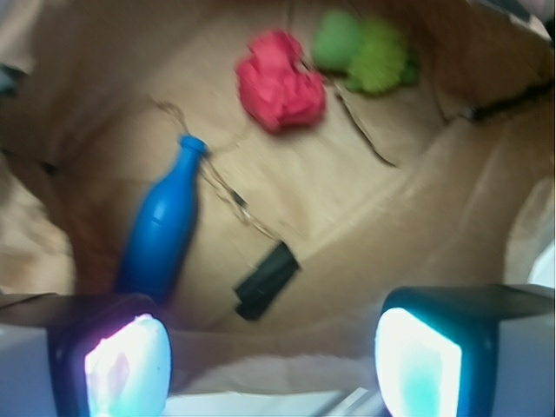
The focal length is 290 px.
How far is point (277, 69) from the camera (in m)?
0.16
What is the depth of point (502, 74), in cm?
13.0
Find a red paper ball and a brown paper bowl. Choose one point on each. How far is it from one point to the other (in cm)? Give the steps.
Red paper ball: at (281, 80), depth ≈ 16.0 cm
Brown paper bowl: at (408, 226), depth ≈ 17.6 cm
Offset across the image ≈ 11.6 cm
Depth offset = 17.6 - 16.0 = 1.6 cm
Total distance = √(offset across the image² + depth offset²) = √(11.6² + 1.6²) = 11.7 cm
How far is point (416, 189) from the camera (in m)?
0.19
